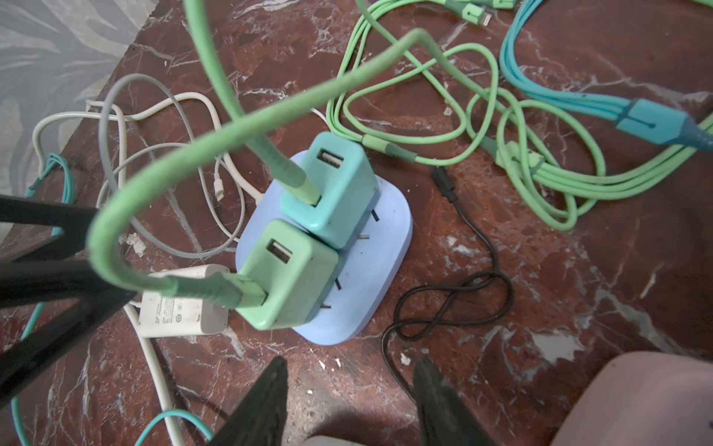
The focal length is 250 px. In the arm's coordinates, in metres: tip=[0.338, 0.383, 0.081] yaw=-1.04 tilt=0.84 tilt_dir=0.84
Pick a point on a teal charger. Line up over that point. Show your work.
Teal charger: pixel (335, 163)
Spot straight below the gripper: (379, 347)
Error right in the picture ≈ 0.000 m
Error up in the picture ≈ 0.075 m
Picture right, in the arm's axes = (cos(yaw), sin(yaw)) = (cos(-1.04), sin(-1.04)) = (0.506, -0.862)
Picture up, in the arm's axes = (-sin(yaw), cos(yaw)) = (0.862, 0.506)
Move = error right × picture right + error up × picture up = 0.000 × (0.506, -0.862) + 0.075 × (0.862, 0.506) = (0.065, 0.038) m
Goal = tip + move = (0.338, 0.383) + (0.065, 0.038) = (0.403, 0.421) m
Distance to move = √(0.065² + 0.038²) = 0.075 m
Lined up before moving (within 0.02 m)? 0.075 ≥ 0.02, so no
